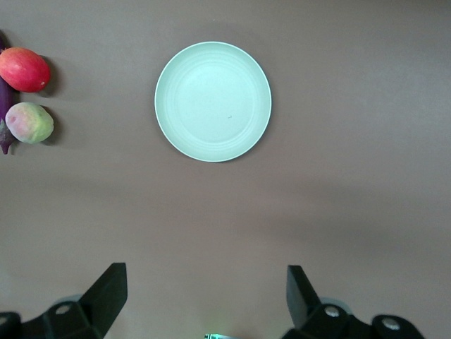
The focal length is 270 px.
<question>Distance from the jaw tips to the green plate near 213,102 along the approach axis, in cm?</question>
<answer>40.1 centimetres</answer>
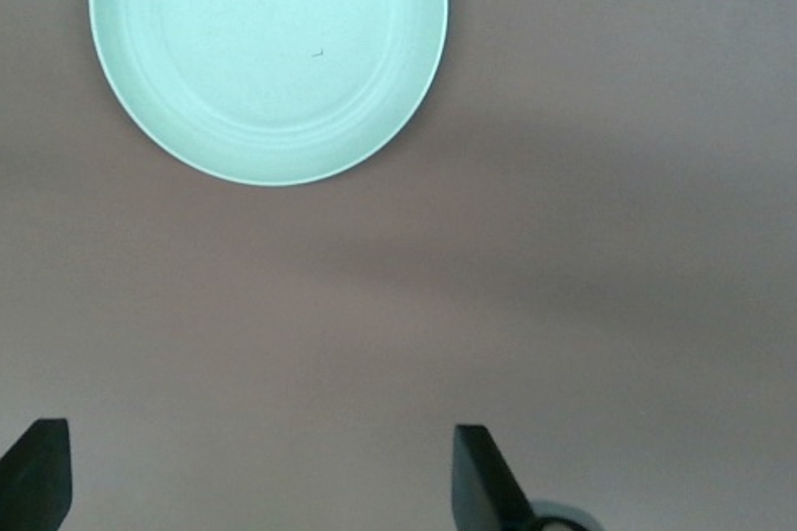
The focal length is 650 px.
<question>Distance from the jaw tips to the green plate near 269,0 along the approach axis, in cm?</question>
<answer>28.3 centimetres</answer>
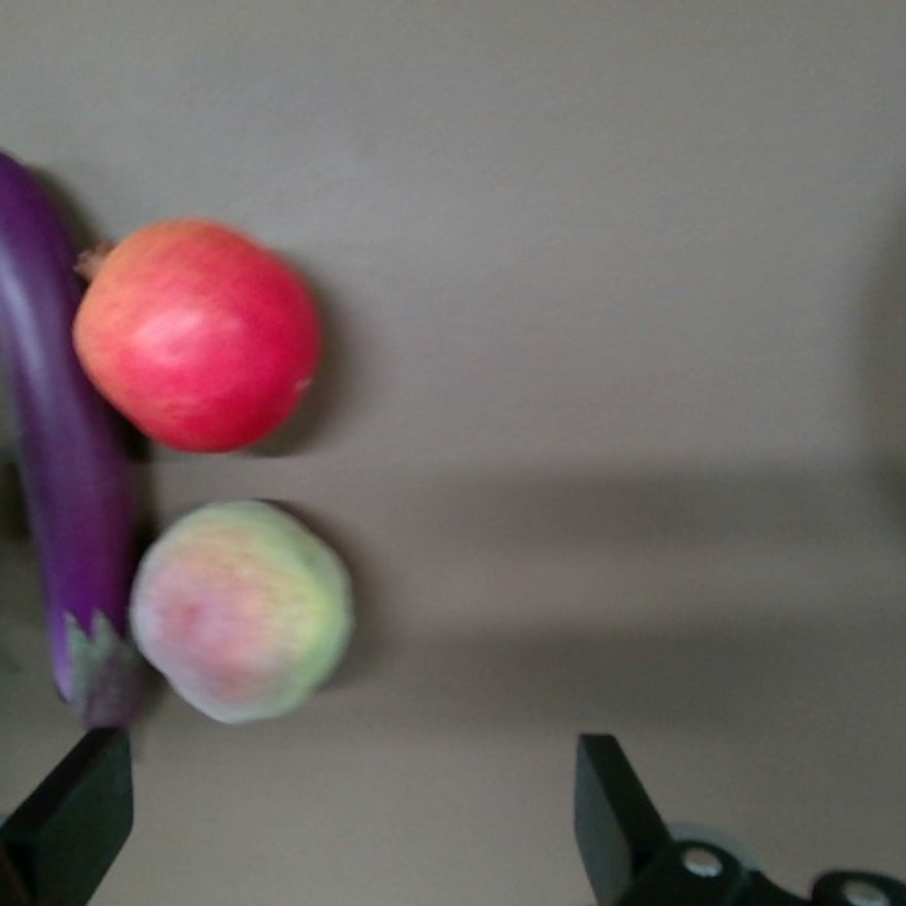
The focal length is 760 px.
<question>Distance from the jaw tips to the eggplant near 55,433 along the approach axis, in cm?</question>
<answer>12.1 centimetres</answer>
